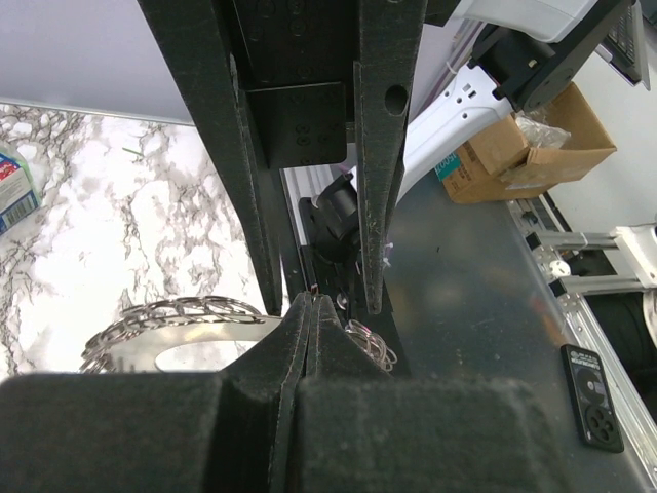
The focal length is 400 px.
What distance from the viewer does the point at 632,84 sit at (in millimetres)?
568

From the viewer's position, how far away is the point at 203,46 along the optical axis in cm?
11.9

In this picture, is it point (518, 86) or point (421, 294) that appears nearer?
point (518, 86)

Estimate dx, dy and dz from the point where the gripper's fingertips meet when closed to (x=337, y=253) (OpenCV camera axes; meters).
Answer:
(0.015, -0.016, 0.446)

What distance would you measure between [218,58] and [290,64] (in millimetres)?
30

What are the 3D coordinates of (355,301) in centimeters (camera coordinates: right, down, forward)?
(3.6, 7.5, 60.1)

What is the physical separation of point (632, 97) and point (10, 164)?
2.493 meters

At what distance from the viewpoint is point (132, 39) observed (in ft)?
1.896

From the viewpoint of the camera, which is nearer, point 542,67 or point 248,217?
point 248,217

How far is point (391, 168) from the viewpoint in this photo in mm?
142

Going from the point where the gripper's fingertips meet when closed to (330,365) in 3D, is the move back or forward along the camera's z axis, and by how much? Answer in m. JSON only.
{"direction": "back", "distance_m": 0.067}

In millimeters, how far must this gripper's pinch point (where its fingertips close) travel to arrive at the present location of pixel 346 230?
373

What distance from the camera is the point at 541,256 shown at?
32.63 inches

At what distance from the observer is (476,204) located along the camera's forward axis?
2.775 feet

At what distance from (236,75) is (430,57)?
70.4cm

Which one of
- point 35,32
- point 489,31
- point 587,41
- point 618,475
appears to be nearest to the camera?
point 587,41

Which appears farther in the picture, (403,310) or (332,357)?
(403,310)

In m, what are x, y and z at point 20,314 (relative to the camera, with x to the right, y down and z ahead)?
(-0.340, 0.069, 0.434)

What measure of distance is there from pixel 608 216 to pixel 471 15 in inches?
90.74

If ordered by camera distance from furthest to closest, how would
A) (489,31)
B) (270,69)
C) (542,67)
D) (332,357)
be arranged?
(489,31) → (542,67) → (270,69) → (332,357)

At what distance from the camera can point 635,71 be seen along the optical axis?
0.556 metres

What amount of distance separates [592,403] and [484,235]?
342 millimetres

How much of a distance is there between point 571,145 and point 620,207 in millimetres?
1587

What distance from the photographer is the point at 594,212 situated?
2.194 meters

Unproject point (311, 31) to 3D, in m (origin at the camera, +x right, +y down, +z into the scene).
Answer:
(-0.007, -0.074, 0.134)

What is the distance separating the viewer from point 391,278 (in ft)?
2.150

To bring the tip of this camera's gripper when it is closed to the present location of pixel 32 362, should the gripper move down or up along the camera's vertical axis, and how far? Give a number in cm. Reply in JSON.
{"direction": "down", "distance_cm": 9.7}
